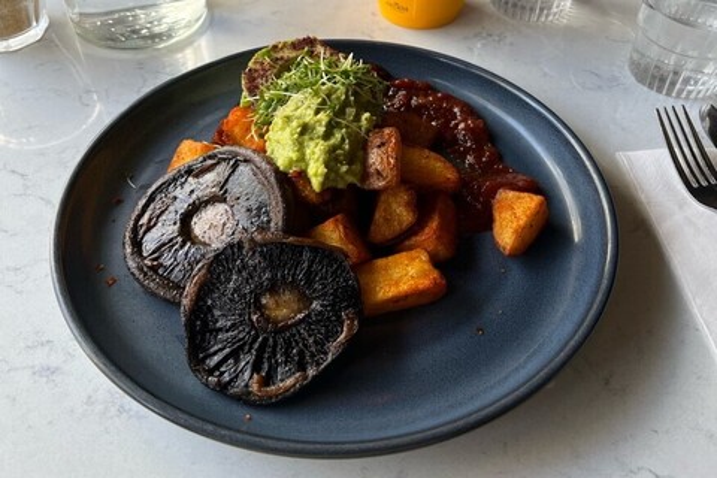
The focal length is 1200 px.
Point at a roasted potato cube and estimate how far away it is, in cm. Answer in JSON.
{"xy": [399, 283], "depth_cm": 57.5}
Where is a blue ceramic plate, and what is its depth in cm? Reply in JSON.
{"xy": [384, 354], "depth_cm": 56.5}
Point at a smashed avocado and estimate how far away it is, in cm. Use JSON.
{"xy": [320, 118], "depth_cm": 59.8}
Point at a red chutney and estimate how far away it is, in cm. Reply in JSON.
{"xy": [460, 148], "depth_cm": 65.6}
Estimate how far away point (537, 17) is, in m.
0.80
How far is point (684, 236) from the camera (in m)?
0.62
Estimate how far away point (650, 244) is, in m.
0.62
